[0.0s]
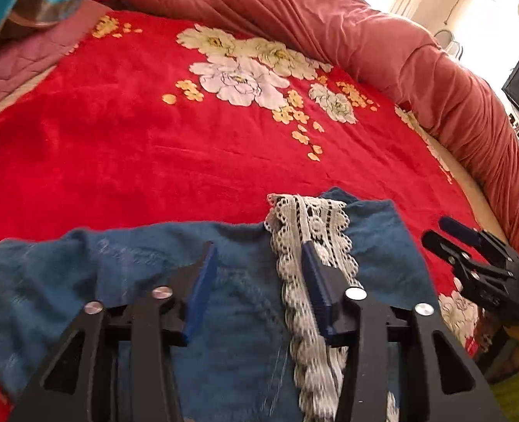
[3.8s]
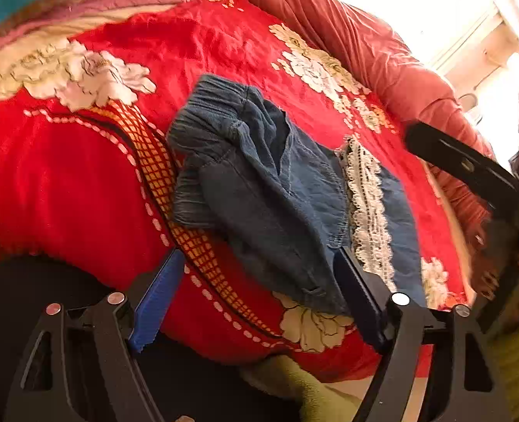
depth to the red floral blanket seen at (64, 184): 102 millimetres.
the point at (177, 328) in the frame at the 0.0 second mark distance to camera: 65 millimetres.
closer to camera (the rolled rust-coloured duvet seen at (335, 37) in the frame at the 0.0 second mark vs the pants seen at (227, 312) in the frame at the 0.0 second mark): The pants.
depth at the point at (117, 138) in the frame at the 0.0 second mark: 189 millimetres.
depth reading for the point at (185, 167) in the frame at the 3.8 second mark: 135 millimetres.
